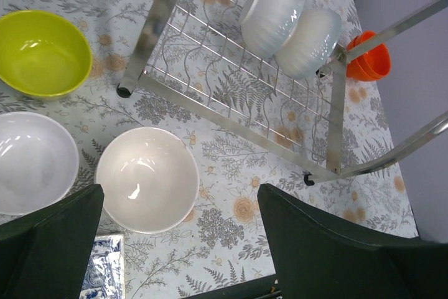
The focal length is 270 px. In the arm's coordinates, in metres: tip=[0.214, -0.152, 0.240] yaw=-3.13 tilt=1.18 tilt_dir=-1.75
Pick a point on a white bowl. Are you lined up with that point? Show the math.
White bowl: at (18, 152)
Spot straight below the gripper: (116, 206)
Gap right in the image ≈ -0.111 m
Gap up in the image ≈ 0.060 m
Image right, in the arm's axes = (cos(yaw), sin(yaw)) = (cos(-3.13), sin(-3.13)) = (-1.000, -0.012)
Image up, in the arm's axes = (-sin(yaw), cos(yaw)) = (0.012, -1.000)
Move = gap right * image right + gap up * image up = -0.111 * (-1.000, -0.012) + 0.060 * (0.012, -1.000) = (0.112, -0.059) m
Target = tip + move = (0.214, -0.152) + (0.112, -0.059) = (0.326, -0.211) m
Distance to move = sqrt(0.112^2 + (-0.059)^2) = 0.127 m
Lined up (within 0.02 m)? 0.127 >= 0.02, so no
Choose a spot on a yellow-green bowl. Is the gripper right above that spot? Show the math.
Yellow-green bowl: at (37, 46)
Spot straight below the gripper: (116, 206)
Gap right in the image ≈ -0.112 m
Gap up in the image ≈ 0.203 m
Image right, in the arm's axes = (cos(yaw), sin(yaw)) = (cos(-3.13), sin(-3.13)) = (-1.000, -0.012)
Image up, in the arm's axes = (-sin(yaw), cos(yaw)) = (0.012, -1.000)
Move = gap right * image right + gap up * image up = -0.112 * (-1.000, -0.012) + 0.203 * (0.012, -1.000) = (0.114, -0.202) m
Target = tip + move = (0.214, -0.152) + (0.114, -0.202) = (0.328, -0.354) m
Distance to move = sqrt(0.114^2 + (-0.202)^2) = 0.232 m
Lined up (within 0.02 m)? 0.232 >= 0.02, so no
